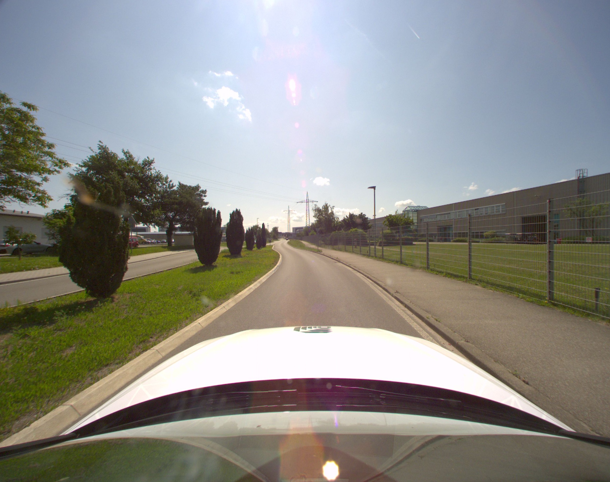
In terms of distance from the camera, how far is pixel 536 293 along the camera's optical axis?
5213 millimetres

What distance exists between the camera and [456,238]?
7.76 m

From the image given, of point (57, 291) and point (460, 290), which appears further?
point (57, 291)

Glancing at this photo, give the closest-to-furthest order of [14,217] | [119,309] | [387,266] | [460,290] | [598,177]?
[119,309] < [460,290] < [387,266] < [14,217] < [598,177]

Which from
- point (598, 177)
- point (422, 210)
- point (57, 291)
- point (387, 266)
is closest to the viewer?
point (57, 291)

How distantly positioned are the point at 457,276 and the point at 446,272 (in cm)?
64

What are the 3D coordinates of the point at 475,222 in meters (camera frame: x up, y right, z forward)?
(0.49, 4.97, 6.83)

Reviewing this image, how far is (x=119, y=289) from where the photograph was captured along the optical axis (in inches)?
232

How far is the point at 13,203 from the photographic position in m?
14.4

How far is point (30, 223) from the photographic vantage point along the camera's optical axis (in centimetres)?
2771

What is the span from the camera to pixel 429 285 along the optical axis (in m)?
6.84

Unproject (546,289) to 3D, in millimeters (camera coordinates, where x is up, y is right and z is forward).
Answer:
(-996, 4848, 4659)

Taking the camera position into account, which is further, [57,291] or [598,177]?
[598,177]

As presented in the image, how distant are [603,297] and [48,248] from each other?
32.1 metres

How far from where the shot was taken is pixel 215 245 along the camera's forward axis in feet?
40.6

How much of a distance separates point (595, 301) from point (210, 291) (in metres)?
8.19

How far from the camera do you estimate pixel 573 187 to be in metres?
36.4

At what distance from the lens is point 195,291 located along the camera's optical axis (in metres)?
6.38

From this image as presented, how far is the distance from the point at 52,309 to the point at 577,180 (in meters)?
57.8

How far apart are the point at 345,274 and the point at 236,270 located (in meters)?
4.86

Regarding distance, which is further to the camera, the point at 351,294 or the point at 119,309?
the point at 351,294

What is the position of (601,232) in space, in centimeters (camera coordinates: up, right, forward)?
(11, 472, 369)

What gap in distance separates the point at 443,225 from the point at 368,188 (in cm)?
869
